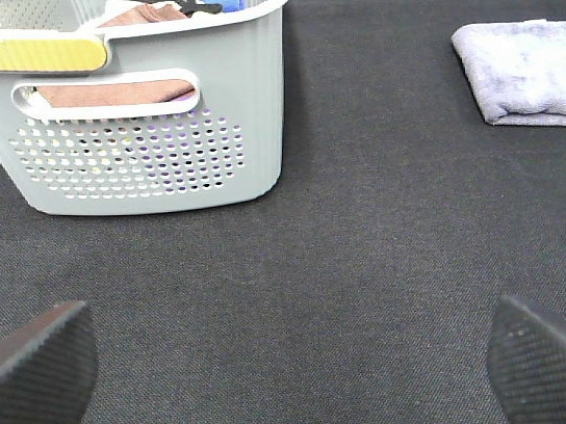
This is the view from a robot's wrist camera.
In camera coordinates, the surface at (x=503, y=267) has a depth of 15.8 inches.
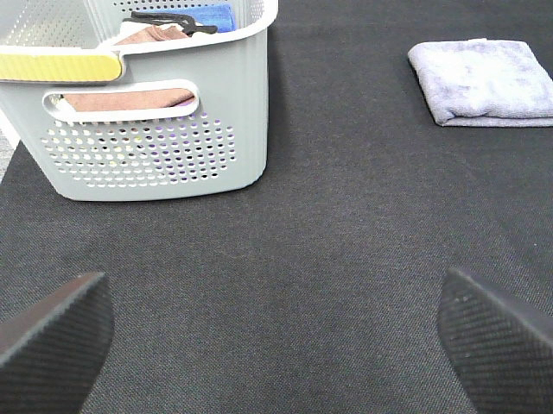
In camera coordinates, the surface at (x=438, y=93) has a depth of 20.1 inches.
